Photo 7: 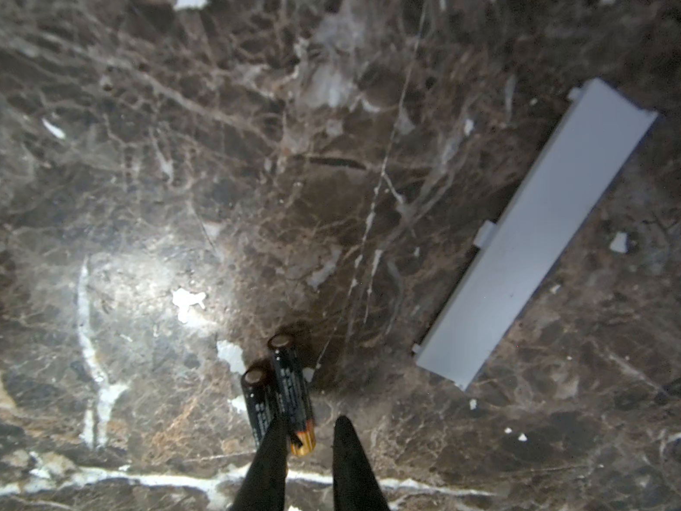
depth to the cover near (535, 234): 10.2 cm
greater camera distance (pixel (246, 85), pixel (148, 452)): pixel (148, 452)
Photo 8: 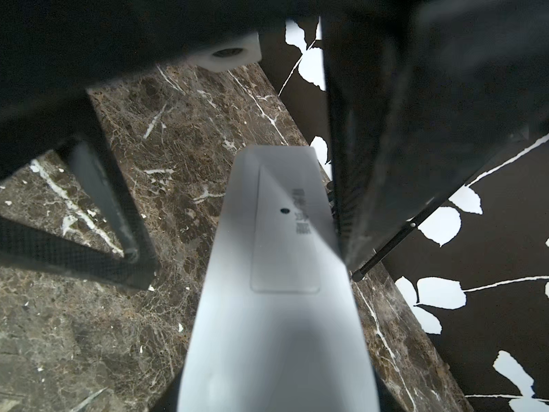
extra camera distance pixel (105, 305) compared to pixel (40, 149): 15.2 cm
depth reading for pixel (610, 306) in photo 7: 11.7 cm
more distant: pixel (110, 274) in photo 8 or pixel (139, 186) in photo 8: pixel (139, 186) in photo 8
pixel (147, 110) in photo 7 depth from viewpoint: 7.7 cm
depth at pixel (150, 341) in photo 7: 9.4 cm
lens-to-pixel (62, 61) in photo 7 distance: 7.1 cm
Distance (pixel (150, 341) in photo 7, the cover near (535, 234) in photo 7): 13.3 cm
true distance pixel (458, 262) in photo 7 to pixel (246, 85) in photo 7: 8.4 cm
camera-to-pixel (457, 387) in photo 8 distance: 50.8 cm
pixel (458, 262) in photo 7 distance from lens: 10.4 cm
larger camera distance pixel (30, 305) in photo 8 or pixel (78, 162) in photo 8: pixel (30, 305) in photo 8
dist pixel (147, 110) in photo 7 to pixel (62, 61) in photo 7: 2.3 cm
